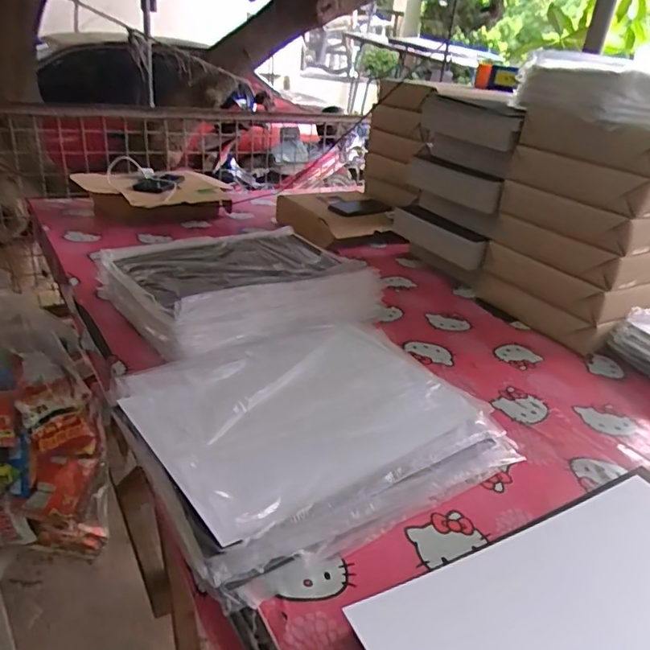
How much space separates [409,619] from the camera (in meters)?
0.41

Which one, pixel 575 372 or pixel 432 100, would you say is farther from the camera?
pixel 432 100

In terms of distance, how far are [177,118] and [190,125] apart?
2.10 inches

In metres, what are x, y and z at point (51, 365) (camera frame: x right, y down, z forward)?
(-0.608, 0.090, 1.152)

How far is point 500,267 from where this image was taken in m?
1.04

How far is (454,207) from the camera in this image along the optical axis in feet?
3.76

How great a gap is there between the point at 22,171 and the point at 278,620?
1393 millimetres

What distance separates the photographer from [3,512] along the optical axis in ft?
3.35

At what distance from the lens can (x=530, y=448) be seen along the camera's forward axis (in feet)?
2.18

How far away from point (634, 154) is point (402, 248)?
0.58m

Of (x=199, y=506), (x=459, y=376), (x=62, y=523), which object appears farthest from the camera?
(x=62, y=523)

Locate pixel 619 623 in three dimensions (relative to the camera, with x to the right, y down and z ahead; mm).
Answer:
(250, 253, 440)

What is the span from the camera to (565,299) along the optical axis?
93.9 cm

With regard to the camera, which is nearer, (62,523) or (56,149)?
(62,523)

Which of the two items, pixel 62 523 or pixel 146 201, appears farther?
pixel 146 201

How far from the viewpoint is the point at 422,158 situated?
1263 mm

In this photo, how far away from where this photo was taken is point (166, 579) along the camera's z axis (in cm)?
115.1

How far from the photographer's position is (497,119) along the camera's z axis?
101.3 cm

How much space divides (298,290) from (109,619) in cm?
101.6

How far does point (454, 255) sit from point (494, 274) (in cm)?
11.7

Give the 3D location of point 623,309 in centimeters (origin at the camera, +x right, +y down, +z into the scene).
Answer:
(52.5, -2.8, 91.5)

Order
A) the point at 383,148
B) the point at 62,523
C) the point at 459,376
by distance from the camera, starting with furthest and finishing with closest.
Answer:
the point at 383,148 > the point at 62,523 > the point at 459,376

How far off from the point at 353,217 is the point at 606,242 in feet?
2.06
